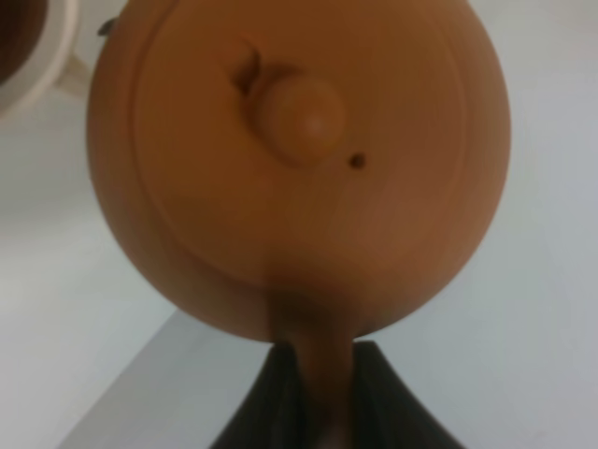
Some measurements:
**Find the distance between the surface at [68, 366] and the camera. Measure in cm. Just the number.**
34.3

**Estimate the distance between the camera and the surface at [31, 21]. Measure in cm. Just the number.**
12.6

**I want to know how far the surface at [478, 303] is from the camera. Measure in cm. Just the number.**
39.9

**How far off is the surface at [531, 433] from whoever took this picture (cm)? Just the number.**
40.7

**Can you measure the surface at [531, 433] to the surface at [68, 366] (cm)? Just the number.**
31.4

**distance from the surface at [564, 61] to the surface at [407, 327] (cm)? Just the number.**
20.2

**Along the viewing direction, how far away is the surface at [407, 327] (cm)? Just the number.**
40.6

